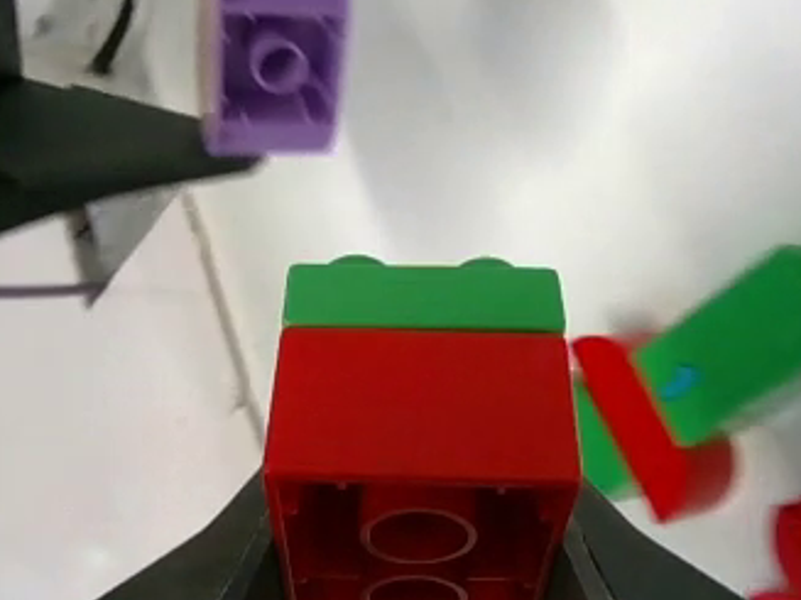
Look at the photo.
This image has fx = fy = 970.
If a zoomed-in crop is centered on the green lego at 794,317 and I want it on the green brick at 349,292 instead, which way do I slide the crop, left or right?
left
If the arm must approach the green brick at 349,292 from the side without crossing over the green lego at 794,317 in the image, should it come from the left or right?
left
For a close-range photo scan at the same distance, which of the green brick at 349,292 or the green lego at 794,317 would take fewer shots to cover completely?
the green brick
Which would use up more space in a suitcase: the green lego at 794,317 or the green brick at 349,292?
the green lego
